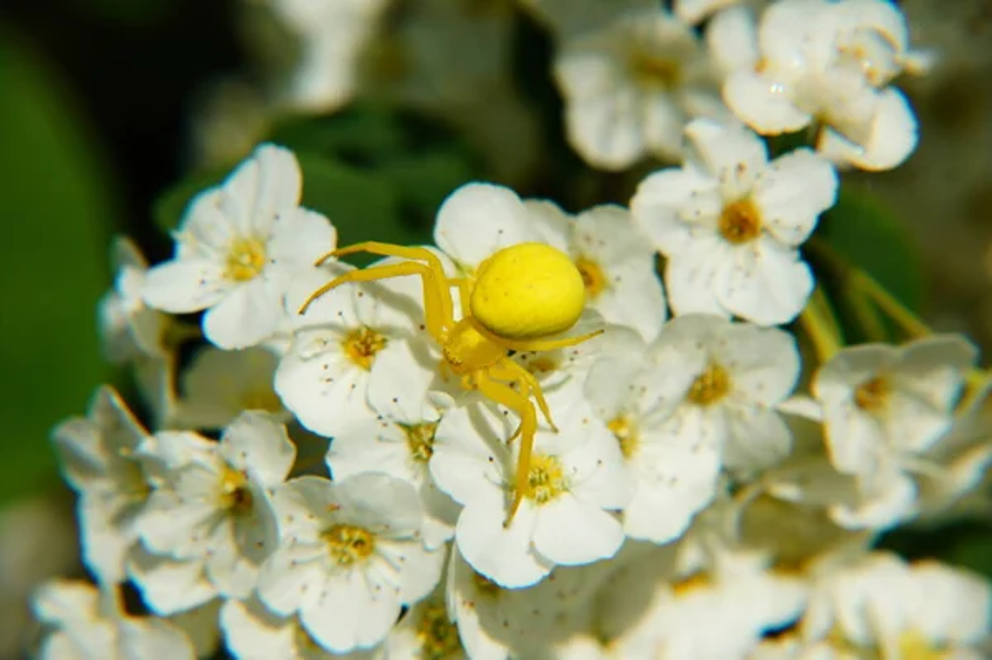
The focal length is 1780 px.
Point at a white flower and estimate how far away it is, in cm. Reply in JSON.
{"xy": [653, 442], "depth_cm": 9.1}
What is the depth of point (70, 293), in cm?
12.8
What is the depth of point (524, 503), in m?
0.087
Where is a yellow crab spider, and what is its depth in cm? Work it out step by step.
Pixel: (491, 321)
Endpoints: (369, 242), (554, 427)
Size in the image = √((554 − 369)² + (427 − 242)²) = 262 px
Real size ≈ 1.3 cm
Depth = focal length × real size ÷ size in the image = 1780 × 1.3 ÷ 262 = 8.8 cm
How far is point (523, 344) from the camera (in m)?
0.089
